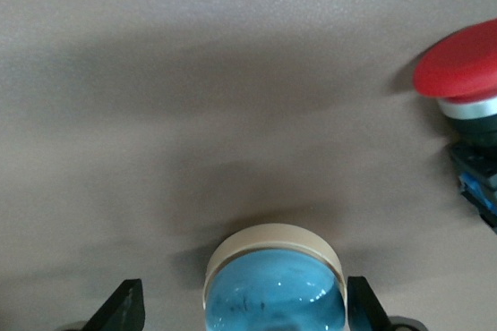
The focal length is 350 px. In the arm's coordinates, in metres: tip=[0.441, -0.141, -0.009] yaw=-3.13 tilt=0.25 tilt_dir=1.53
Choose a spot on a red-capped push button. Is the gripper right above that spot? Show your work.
Red-capped push button: at (479, 62)
Spot straight below the gripper: (245, 283)
Error right in the picture ≈ 0.073 m
Error up in the picture ≈ 0.104 m
Picture right, in the arm's axes = (cos(yaw), sin(yaw)) = (cos(-3.13), sin(-3.13)) = (-1.000, -0.012)
Picture up, in the arm's axes = (-sin(yaw), cos(yaw)) = (0.012, -1.000)
Move = error right × picture right + error up × picture up = 0.073 × (-1.000, -0.012) + 0.104 × (0.012, -1.000) = (-0.072, -0.105) m
Target = tip + move = (0.441, -0.141) + (-0.072, -0.105) = (0.369, -0.246) m
Distance to move = √((-0.072)² + (-0.105)²) = 0.127 m
Lined up (within 0.02 m)? 0.127 ≥ 0.02, so no
